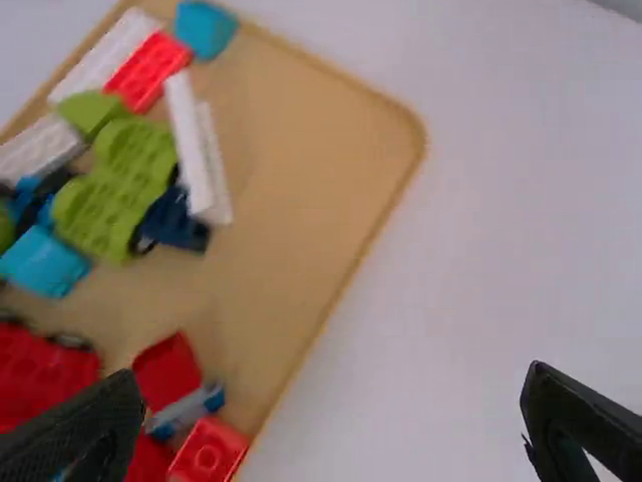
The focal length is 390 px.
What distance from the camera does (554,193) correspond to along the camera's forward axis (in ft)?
0.96

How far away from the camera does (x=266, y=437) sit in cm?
24.7

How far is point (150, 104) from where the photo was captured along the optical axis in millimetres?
290

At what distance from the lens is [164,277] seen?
0.871 ft

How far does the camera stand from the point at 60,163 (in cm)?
26.9

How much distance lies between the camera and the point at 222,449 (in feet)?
0.73

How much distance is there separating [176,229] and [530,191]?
25.2cm

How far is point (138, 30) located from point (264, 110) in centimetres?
11.3

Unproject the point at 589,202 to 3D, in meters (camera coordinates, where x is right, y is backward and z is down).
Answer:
(0.196, -0.293, -0.032)

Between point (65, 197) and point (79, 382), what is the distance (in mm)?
113

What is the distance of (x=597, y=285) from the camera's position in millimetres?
278

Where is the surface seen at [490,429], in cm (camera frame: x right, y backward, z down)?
(10.5, -25.3, 12.0)

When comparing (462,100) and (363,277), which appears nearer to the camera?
(363,277)

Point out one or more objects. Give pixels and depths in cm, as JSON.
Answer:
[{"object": "tan tray", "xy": [301, 180], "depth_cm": 28.5}]

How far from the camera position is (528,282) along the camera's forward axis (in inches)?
10.89

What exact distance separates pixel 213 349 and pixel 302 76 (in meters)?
0.21

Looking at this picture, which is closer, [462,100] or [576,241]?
[576,241]

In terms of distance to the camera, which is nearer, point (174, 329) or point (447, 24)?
point (174, 329)
